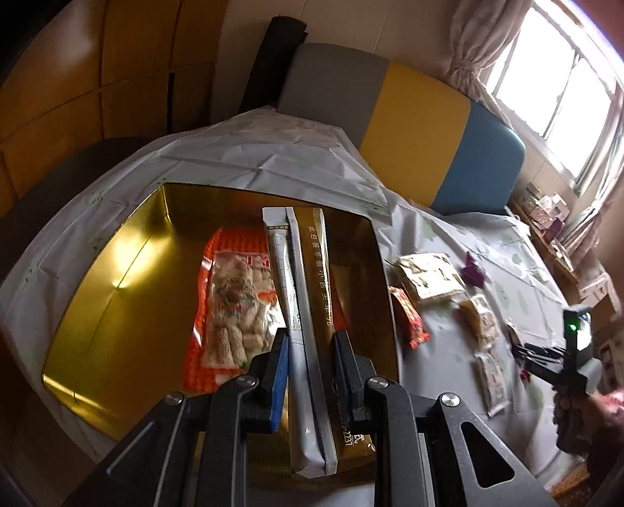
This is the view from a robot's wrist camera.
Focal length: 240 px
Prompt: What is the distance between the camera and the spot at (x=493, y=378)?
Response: About 0.218 m.

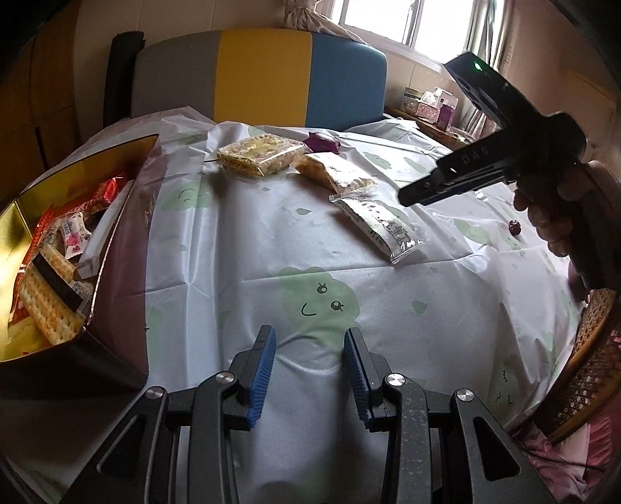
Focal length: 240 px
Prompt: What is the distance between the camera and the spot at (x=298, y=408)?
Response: About 0.101 m.

